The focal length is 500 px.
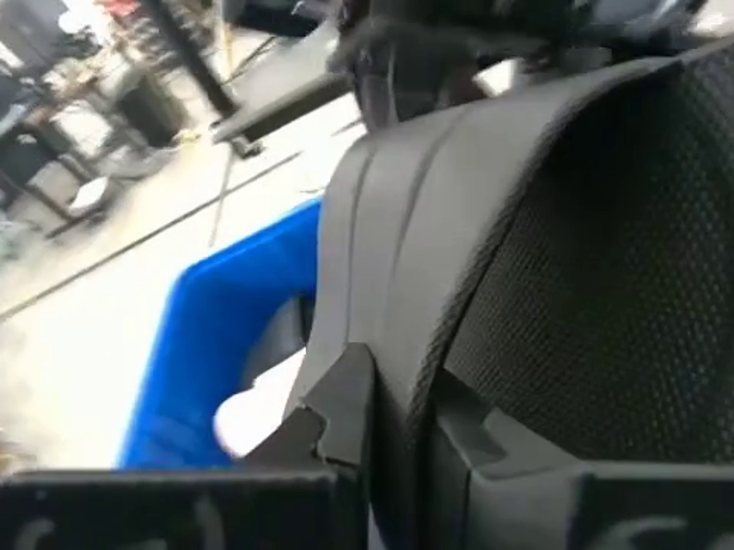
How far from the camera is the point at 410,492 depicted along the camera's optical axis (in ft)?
0.26

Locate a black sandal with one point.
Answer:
[636, 243]

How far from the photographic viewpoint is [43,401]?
2.66m

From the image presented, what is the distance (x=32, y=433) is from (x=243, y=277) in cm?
265.8

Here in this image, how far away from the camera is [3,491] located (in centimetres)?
3.3

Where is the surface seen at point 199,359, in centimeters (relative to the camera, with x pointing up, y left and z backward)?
(-9.2, 18.1, -52.3)

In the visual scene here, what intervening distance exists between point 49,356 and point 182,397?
311.1cm

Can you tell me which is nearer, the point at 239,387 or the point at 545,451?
the point at 545,451

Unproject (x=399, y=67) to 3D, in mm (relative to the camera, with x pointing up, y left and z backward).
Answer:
(75, -12, -180)

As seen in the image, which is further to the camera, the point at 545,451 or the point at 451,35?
the point at 451,35

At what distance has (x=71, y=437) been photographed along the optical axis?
7.587 feet

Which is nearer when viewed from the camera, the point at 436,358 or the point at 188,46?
the point at 436,358

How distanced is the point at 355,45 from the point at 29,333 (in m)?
3.99

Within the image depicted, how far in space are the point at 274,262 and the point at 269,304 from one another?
0.07 metres

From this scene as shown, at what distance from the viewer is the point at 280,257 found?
1.824 feet

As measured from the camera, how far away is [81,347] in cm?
284.0

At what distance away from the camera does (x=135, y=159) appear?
428.8cm

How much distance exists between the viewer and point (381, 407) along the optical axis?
0.09 meters
